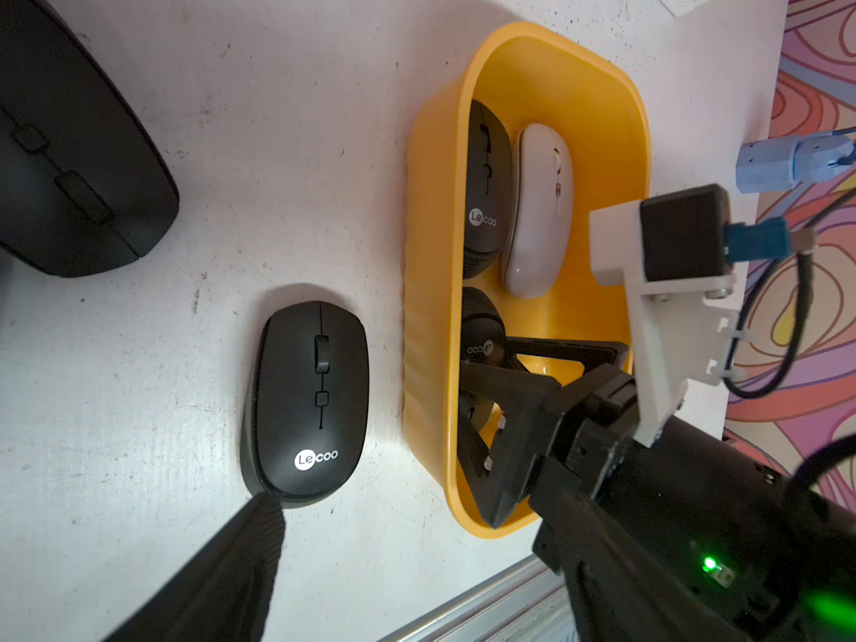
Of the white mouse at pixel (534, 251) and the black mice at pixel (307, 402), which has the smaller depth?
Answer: The black mice
